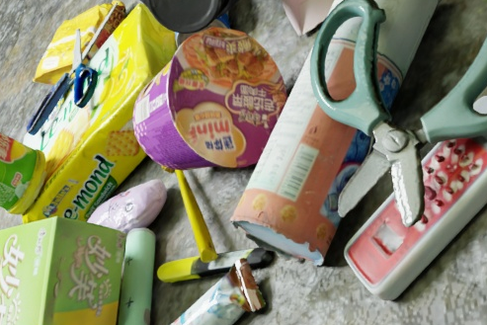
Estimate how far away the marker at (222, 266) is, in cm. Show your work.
Opposite edges: (156, 274), (274, 255)
True size across the line of sight ≈ 9.3 cm
Size in the image = sqrt((274 - 156)^2 + (274 - 255)^2) = 120 px
Focal length ≈ 910 px
Depth = focal length * true size / size in the image = 910 * 9.3 / 120 = 70.5 cm
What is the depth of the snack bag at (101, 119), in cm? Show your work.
Opposite edges: (175, 37), (23, 222)
True size across the line of sight ≈ 24.7 cm
Size in the image = sqrt((175 - 23)^2 + (222 - 37)^2) = 239 px
Depth = focal length * true size / size in the image = 910 * 24.7 / 239 = 94.0 cm
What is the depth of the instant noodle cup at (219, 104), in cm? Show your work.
Opposite edges: (137, 96), (287, 96)
True size across the line of sight ≈ 12.3 cm
Size in the image = 287 - 137 = 150 px
Depth = focal length * true size / size in the image = 910 * 12.3 / 150 = 74.6 cm
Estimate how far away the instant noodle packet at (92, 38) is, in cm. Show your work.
Opposite edges: (115, 0), (45, 84)
True size across the line of sight ≈ 14.0 cm
Size in the image = sqrt((115 - 45)^2 + (84 - 0)^2) = 109 px
Depth = focal length * true size / size in the image = 910 * 14.0 / 109 = 116.9 cm
